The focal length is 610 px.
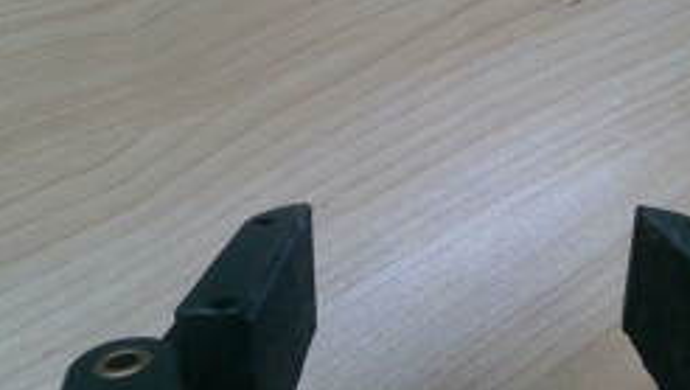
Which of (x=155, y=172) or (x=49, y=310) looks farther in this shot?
(x=155, y=172)

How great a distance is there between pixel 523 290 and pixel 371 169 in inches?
2.17

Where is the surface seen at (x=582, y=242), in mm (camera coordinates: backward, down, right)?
(-158, 13, 64)

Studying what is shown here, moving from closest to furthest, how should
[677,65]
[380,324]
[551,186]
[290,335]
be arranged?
[290,335]
[380,324]
[551,186]
[677,65]

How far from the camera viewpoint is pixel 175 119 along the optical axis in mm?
191

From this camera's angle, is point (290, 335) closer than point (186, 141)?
Yes

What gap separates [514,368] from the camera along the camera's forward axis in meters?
0.140

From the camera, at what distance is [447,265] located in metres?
0.157

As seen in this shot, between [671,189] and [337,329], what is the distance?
103 mm

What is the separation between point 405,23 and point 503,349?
0.120 m

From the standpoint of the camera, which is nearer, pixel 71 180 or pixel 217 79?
pixel 71 180

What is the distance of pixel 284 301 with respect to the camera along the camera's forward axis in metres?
0.085

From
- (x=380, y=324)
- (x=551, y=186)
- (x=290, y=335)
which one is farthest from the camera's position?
(x=551, y=186)

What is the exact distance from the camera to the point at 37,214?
0.174 meters

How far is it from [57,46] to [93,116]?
0.037m

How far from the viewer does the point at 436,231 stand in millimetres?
163

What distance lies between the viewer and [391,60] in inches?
7.95

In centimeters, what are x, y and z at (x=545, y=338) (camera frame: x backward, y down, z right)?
(-14.4, 3.5, 4.9)

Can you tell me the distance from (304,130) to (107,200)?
58 millimetres

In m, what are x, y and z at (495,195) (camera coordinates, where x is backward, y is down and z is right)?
(-0.169, 0.000, 0.043)

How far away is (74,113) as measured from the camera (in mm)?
195

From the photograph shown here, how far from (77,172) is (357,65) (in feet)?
0.294

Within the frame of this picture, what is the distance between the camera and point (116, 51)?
0.210m
